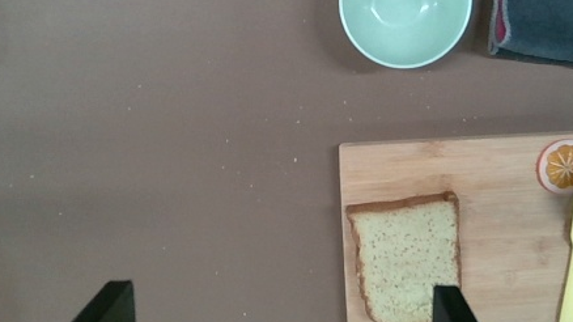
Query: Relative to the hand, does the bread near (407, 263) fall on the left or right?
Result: right
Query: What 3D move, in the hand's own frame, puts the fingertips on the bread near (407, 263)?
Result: 105 mm right, 142 mm down, 354 mm forward
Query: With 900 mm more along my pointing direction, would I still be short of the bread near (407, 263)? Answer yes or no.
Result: no
